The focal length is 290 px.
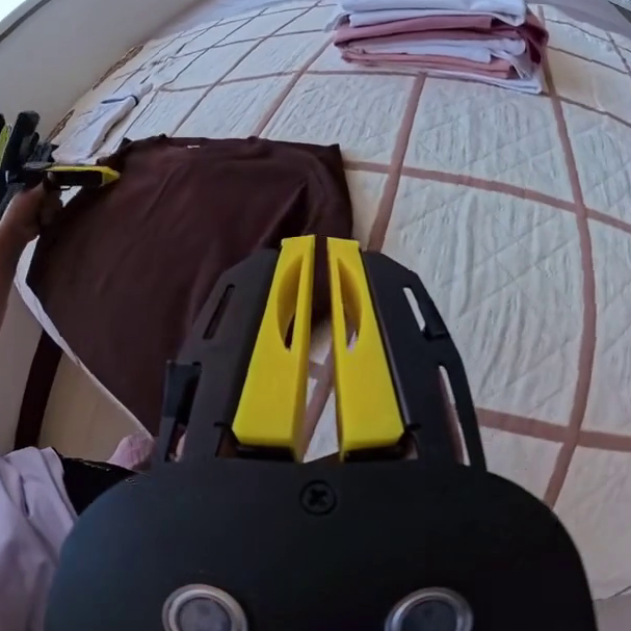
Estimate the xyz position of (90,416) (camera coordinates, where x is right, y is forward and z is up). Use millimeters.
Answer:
(-1035, 1088, -493)

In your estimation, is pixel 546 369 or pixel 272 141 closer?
pixel 546 369

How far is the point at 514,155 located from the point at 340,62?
317 mm

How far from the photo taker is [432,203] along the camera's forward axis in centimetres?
23.7

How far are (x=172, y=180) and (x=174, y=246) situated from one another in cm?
11.6

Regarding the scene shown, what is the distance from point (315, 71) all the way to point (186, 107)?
0.257m

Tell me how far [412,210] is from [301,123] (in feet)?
0.659

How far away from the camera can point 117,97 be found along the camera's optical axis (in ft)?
1.795

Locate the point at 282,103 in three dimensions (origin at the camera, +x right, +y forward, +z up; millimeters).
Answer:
(-51, 348, 303)

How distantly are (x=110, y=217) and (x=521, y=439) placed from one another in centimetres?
53.1

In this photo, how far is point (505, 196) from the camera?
0.720 feet

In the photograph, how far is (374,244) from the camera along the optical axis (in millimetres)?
240

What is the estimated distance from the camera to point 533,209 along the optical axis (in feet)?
0.683

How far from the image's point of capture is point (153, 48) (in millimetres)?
726

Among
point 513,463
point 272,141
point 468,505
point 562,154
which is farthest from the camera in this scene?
point 272,141

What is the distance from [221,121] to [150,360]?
0.360 m

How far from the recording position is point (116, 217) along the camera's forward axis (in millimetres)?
344

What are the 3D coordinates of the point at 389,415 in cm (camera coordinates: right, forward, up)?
(1.7, 6.7, -2.4)

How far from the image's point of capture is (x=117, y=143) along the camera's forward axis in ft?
1.528

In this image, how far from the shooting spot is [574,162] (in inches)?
8.10

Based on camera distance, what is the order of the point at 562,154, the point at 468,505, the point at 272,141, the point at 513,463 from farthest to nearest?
the point at 272,141
the point at 562,154
the point at 513,463
the point at 468,505

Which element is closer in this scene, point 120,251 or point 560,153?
point 560,153
